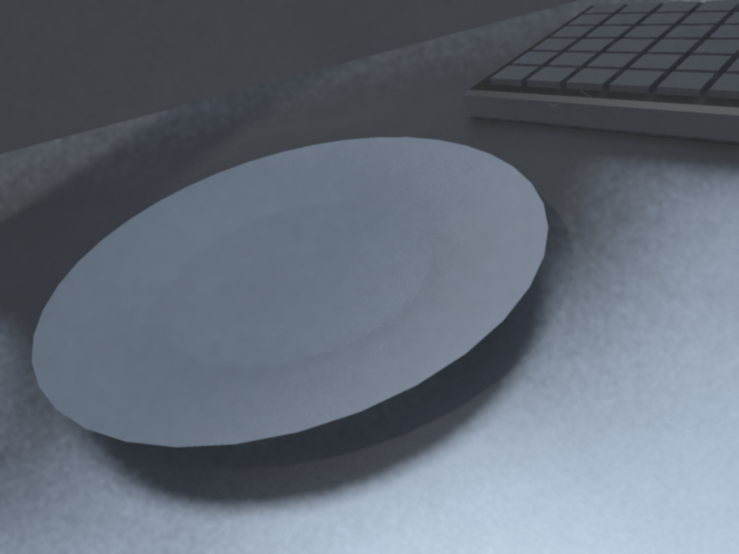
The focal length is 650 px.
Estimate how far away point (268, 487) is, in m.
0.154
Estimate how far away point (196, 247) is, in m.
0.251
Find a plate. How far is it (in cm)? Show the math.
Position in the image: (289, 291)
Edge pixels: (35, 374), (543, 208)
Size in pixels = √((543 - 35)² + (374 - 208)²) = 534 px
Real size ≈ 16.0 cm
Depth = focal length · real size / size in pixels = 650 · 16.0 / 534 = 19.5 cm
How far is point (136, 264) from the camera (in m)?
0.239
